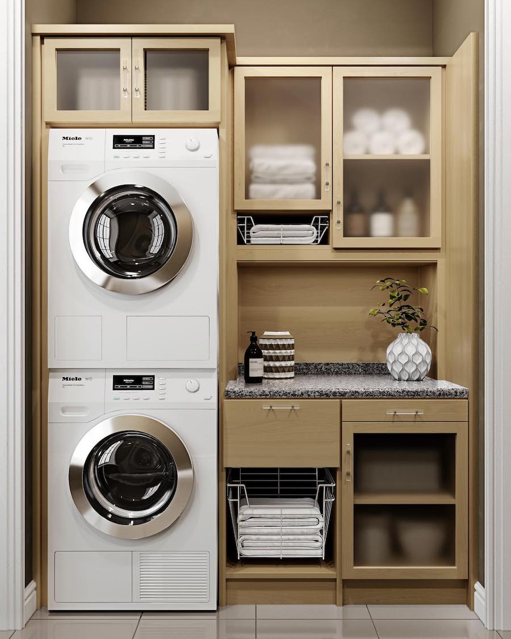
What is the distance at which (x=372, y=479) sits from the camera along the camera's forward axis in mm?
2295

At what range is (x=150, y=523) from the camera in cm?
217

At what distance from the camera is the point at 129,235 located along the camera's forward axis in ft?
7.14

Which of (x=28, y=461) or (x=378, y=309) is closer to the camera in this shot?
(x=28, y=461)

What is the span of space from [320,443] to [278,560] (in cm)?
56

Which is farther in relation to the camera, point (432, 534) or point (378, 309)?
point (378, 309)

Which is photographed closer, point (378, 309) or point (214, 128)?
point (214, 128)

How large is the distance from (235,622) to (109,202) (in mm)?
1682

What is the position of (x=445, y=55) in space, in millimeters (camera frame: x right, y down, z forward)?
(882, -1220, 2605)

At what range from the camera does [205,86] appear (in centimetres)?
224

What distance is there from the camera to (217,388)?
2234 mm

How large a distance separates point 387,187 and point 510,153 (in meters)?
0.58

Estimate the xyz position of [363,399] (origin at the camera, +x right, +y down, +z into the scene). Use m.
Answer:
(0.43, 0.32, 2.24)

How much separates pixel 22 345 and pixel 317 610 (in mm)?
1548

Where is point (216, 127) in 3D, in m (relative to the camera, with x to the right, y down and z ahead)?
(-0.16, -0.77, 2.26)

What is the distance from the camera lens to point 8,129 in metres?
2.10

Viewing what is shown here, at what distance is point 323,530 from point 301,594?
272 mm

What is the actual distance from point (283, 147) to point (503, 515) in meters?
1.75

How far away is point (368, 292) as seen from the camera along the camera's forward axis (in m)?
2.85

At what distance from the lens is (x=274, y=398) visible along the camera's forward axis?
2.24 meters

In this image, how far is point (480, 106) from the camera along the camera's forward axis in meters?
2.20
